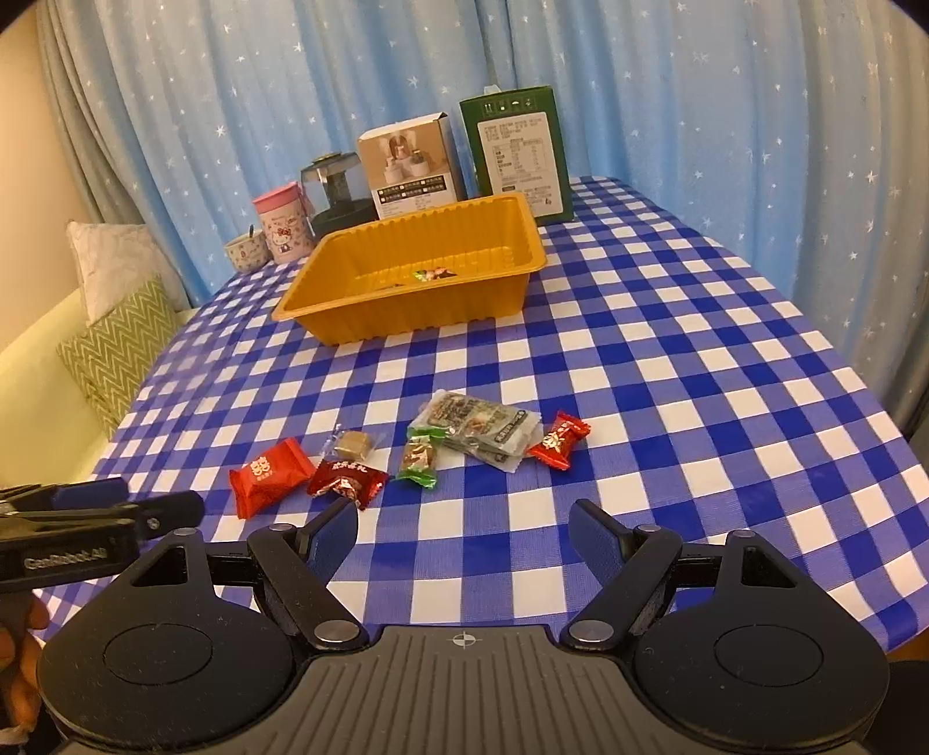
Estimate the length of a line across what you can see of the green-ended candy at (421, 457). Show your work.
Real size ≈ 3.8 cm
Opposite edges: (415, 481), (429, 427)
Size in pixels = √((429 − 415)² + (481 − 427)²) = 56 px
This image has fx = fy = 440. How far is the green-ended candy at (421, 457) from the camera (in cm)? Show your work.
Depth = focal length × real size / size in pixels = 440 × 3.8 / 56 = 29.9 cm
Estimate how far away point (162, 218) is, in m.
1.112
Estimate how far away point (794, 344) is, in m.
0.297
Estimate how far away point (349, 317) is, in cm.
41.2
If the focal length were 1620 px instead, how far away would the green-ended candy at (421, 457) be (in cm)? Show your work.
Depth = focal length × real size / size in pixels = 1620 × 3.8 / 56 = 109.9 cm
